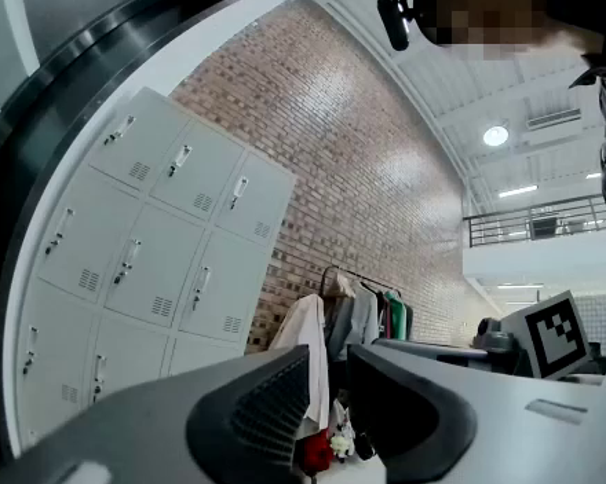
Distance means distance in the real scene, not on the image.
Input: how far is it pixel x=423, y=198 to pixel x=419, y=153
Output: 0.99 metres.
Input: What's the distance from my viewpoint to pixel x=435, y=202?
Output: 3.56 metres.
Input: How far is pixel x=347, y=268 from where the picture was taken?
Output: 1.91 metres.
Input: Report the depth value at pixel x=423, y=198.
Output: 3.20 metres.
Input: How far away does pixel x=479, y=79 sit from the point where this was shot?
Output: 2.89 metres.
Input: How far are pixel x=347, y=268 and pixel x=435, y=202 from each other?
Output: 2.93 metres.
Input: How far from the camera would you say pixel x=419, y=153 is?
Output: 3.43 metres.
